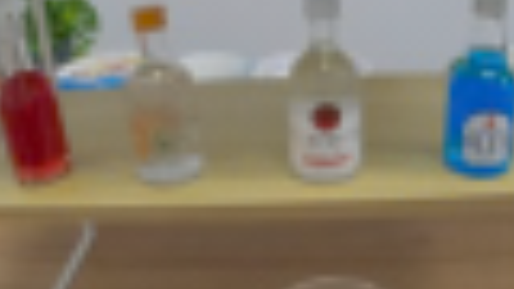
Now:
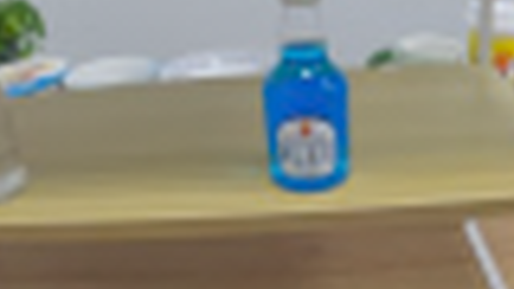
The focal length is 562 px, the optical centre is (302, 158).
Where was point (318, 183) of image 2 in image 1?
[490, 169]
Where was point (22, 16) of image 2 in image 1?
[76, 10]
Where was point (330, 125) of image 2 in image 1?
[508, 119]
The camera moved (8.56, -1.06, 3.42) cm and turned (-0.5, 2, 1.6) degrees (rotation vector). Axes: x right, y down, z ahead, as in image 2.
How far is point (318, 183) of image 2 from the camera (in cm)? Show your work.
Match in image 1: (490, 169)
Lens distortion: too large to triangulate
Depth ~ 26.4 cm
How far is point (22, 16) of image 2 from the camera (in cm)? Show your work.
Match in image 1: (76, 10)
Lens distortion: too large to triangulate
Depth ~ 136.4 cm
